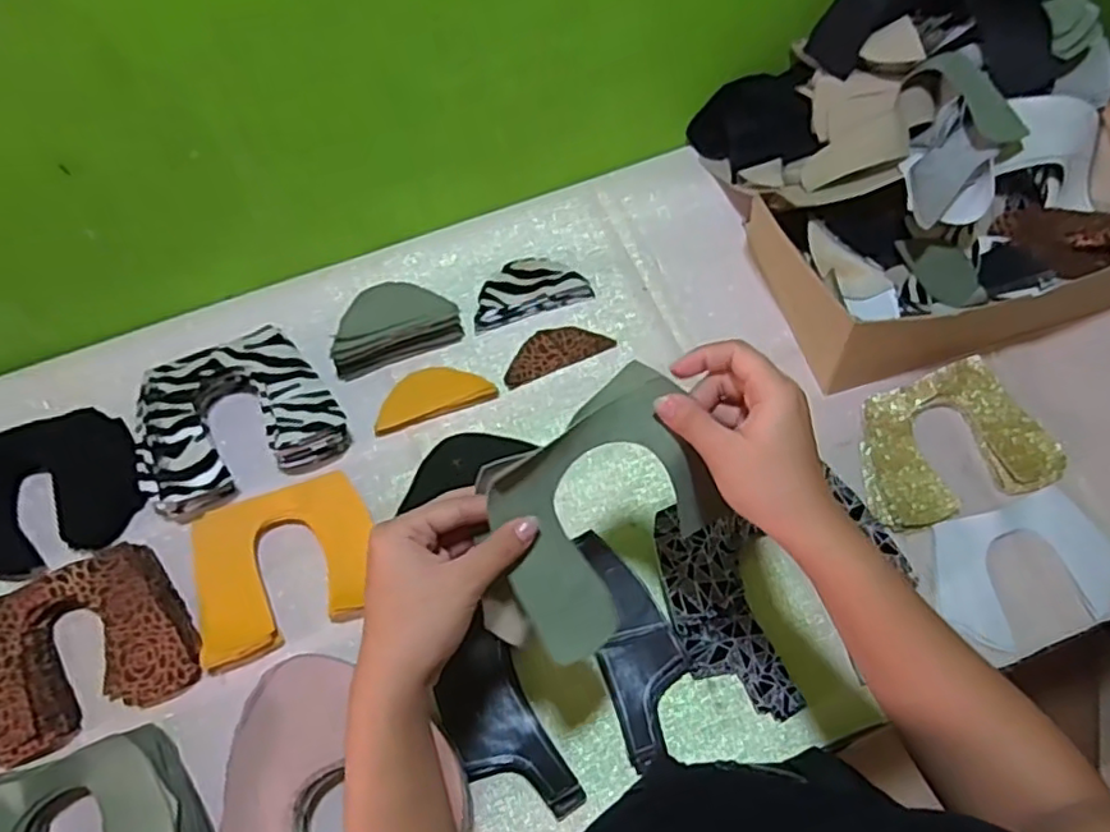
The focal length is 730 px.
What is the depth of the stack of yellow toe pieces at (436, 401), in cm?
66.3
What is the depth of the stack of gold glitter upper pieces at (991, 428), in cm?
64.6
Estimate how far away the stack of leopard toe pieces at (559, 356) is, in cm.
69.1
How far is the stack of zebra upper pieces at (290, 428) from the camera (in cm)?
62.9
